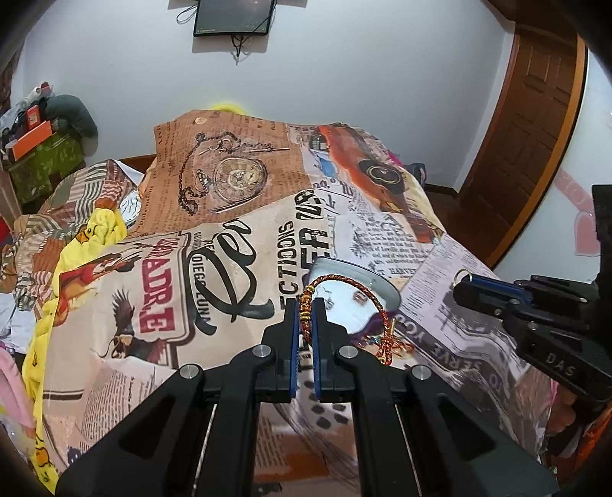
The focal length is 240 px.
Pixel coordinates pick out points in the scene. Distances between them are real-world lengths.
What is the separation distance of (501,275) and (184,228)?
1464 millimetres

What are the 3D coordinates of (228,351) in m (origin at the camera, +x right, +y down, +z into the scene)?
(-0.072, 0.097, 0.193)

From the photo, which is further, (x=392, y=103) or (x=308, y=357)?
(x=392, y=103)

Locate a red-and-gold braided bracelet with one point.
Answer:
[346, 285]

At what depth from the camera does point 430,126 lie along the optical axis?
1.457 metres

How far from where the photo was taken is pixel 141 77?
80.3 cm

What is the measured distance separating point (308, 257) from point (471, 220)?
82.36 inches

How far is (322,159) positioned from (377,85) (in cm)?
102.8

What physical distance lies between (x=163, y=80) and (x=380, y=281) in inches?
56.78

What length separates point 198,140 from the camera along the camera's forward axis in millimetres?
482

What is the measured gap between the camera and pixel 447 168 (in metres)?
1.782

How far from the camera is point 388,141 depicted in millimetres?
1511

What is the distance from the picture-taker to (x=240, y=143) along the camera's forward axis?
537 millimetres

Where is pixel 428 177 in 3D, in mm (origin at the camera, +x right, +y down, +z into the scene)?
(1073, -606, 1823)

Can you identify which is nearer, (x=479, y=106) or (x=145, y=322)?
(x=145, y=322)

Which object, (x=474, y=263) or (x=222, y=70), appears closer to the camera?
(x=474, y=263)

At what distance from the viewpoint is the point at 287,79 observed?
108.5 centimetres

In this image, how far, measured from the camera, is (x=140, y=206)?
0.453 m

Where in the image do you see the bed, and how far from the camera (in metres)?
[229,244], 0.293 metres
